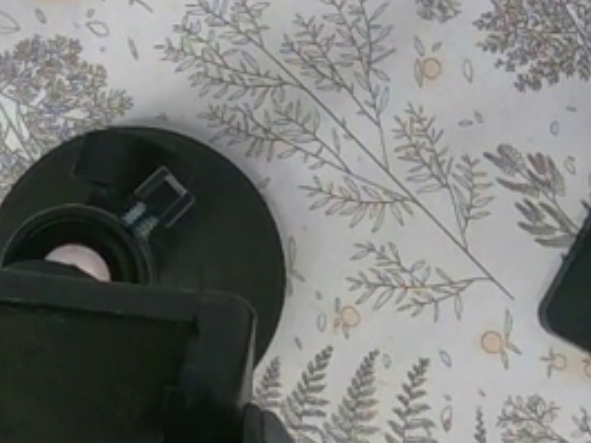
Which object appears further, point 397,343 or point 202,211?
point 397,343

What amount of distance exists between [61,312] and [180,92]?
0.239 metres

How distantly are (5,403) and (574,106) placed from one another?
0.293 meters

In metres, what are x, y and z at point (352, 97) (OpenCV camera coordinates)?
(0.021, -0.047, 0.379)

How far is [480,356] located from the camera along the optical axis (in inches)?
14.94

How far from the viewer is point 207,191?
0.354 m

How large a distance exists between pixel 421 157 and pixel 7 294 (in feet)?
0.846

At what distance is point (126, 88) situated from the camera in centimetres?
37.0

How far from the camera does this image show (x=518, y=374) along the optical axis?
0.381 metres

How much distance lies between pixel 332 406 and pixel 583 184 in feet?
0.424

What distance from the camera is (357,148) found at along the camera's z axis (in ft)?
1.241

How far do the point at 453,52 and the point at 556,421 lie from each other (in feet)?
0.486

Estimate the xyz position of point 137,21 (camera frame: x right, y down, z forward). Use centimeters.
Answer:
(-6.1, -7.5, 37.2)

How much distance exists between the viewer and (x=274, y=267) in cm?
36.5

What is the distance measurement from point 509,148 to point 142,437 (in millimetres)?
286

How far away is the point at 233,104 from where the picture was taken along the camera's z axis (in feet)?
1.227

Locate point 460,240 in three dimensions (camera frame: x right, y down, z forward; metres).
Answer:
(0.062, 0.008, 0.381)

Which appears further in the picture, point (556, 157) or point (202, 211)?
point (556, 157)

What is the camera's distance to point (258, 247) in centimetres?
36.1

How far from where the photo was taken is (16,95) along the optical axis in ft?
1.198
